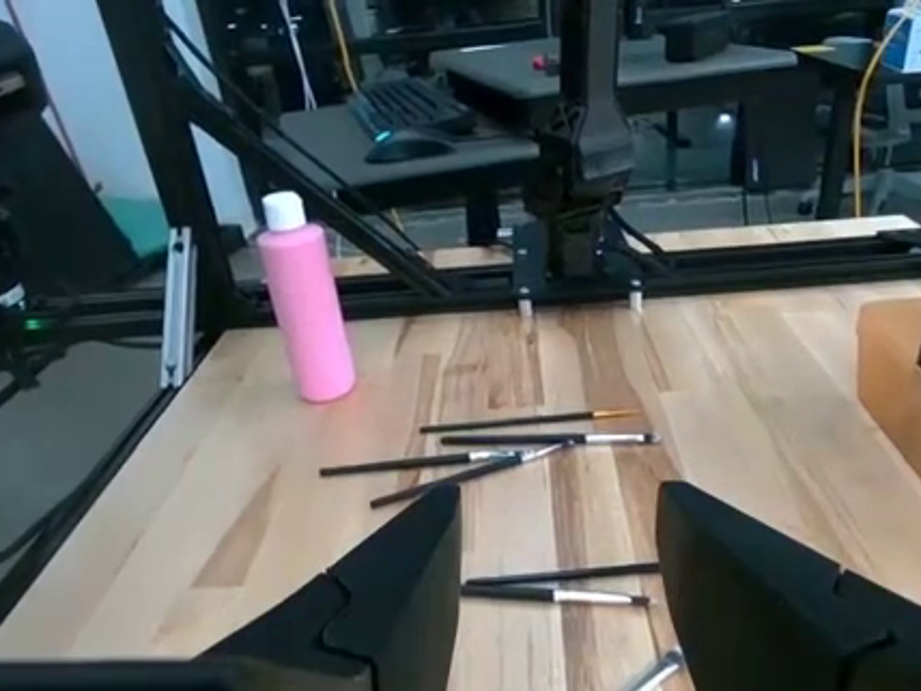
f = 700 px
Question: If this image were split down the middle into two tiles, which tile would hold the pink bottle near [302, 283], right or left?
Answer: Left.

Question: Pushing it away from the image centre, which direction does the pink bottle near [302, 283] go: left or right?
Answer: Left.

